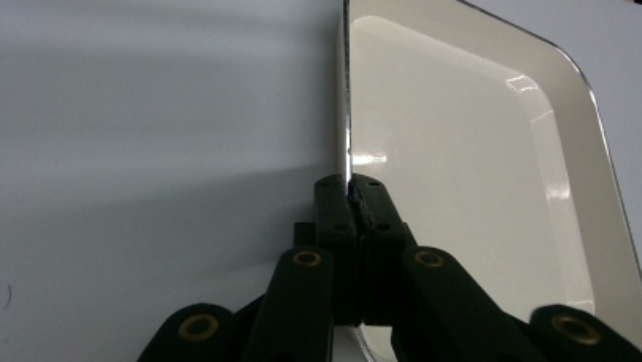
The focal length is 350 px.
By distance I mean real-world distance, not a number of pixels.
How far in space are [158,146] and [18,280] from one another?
48 millimetres

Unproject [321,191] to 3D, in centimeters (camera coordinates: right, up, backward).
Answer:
(0.0, -0.3, -9.8)

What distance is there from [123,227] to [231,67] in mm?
64

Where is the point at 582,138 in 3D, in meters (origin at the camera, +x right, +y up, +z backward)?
(0.140, 0.023, -0.186)

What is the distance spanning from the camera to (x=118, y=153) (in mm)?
99

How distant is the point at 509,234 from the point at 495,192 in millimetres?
20

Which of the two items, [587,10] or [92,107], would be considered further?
[587,10]

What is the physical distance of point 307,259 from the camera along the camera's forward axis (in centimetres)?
7.1

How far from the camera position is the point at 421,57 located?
6.66 inches

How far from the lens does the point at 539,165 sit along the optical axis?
186mm

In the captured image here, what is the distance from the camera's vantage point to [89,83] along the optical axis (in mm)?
100

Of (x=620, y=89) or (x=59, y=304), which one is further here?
(x=620, y=89)

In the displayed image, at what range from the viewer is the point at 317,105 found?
0.438ft

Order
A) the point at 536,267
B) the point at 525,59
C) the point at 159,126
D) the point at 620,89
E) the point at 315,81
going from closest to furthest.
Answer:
1. the point at 159,126
2. the point at 315,81
3. the point at 536,267
4. the point at 525,59
5. the point at 620,89

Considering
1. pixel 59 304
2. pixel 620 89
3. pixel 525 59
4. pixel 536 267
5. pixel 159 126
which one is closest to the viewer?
pixel 59 304

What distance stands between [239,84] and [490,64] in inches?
5.59

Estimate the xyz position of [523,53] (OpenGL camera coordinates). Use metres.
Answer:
(0.109, 0.069, -0.186)

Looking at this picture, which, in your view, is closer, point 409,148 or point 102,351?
point 102,351

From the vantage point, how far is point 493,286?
0.480 feet

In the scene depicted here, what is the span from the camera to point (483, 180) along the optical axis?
0.543 feet

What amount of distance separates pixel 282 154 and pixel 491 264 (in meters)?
0.10

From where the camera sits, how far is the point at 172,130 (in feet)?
0.35

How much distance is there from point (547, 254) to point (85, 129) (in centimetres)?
19.8
